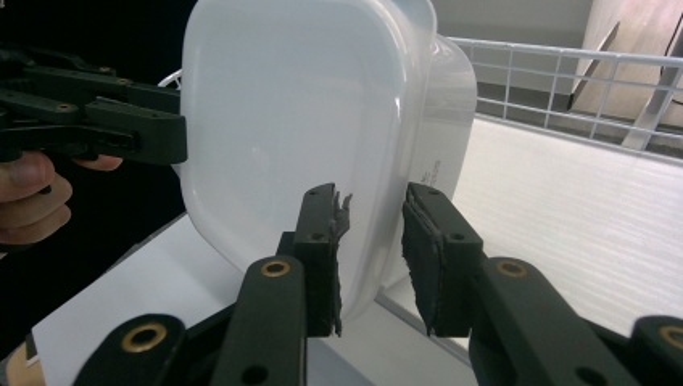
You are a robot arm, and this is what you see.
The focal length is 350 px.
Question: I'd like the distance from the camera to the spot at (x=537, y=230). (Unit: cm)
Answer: Approximately 17.1 centimetres.

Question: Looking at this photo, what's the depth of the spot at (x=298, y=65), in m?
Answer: That's 0.128 metres.

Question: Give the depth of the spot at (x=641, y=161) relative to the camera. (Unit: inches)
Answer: Estimated at 7.4 inches.

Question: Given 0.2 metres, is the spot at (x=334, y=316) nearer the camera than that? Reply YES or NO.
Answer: YES.

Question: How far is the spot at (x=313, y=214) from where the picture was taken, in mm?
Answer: Roughly 85 millimetres.

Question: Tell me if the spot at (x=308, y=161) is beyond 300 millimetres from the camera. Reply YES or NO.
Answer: NO.

